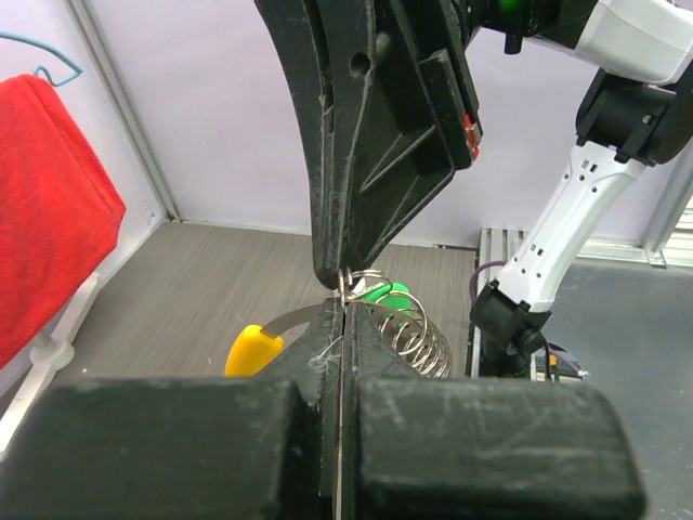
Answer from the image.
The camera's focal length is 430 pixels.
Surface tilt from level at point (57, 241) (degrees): 87
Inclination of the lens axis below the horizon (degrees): 42
